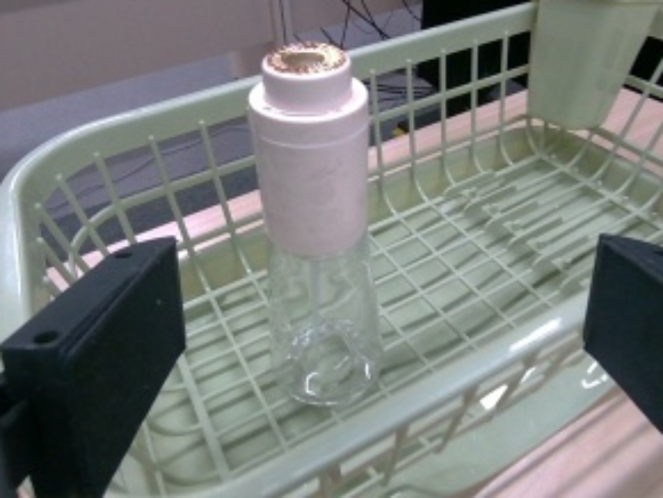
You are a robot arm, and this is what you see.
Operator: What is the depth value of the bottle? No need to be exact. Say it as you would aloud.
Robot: sixteen centimetres
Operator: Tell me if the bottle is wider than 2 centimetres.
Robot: yes
